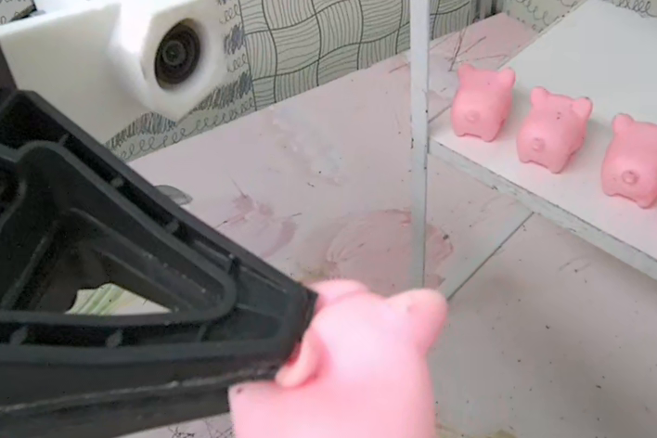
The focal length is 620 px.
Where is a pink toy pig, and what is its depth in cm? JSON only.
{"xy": [332, 429], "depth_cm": 9.9}
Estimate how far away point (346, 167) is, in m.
0.599
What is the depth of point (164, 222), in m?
0.131
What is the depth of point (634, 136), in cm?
30.5
